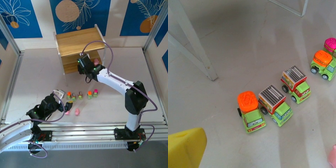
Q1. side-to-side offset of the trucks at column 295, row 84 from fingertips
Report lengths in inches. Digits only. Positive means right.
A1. 1.2

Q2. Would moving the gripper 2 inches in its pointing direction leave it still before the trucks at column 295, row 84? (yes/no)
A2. Yes

